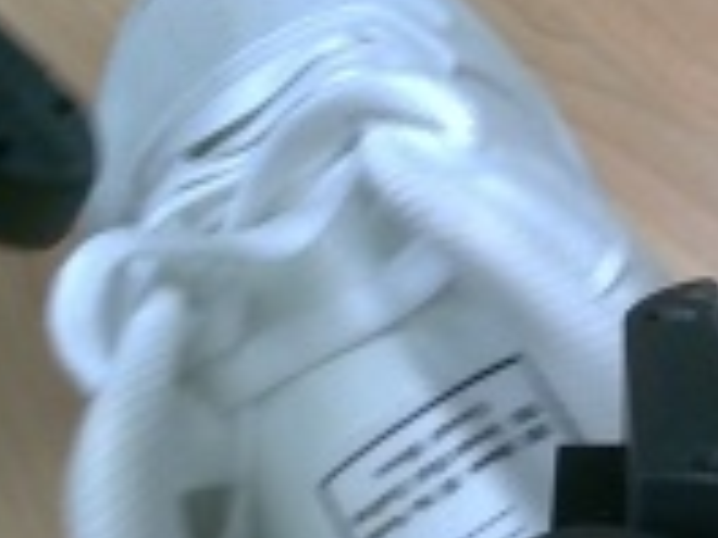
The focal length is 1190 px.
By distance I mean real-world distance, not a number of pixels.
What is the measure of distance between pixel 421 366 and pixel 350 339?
11 millimetres

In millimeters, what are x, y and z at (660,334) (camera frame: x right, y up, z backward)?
(27, -6, -103)

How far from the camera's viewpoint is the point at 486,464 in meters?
0.137

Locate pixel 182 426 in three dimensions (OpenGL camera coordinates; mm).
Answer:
(-21, -20, -157)

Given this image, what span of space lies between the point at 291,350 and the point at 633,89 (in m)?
0.141

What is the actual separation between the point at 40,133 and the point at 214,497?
0.060 metres

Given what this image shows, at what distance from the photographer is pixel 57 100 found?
0.616ft

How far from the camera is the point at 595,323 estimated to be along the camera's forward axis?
0.128m

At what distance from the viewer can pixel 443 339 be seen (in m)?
0.147

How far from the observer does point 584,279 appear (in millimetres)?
132

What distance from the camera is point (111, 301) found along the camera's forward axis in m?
0.154

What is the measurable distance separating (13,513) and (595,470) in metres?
0.214

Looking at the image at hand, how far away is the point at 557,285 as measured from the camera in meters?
0.131

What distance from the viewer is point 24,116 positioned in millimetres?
184

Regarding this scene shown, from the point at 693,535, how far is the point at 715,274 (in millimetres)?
160

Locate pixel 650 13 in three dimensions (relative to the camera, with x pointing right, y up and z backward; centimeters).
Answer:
(6.9, 6.1, -27.8)

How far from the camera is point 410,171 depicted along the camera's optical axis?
14.2cm
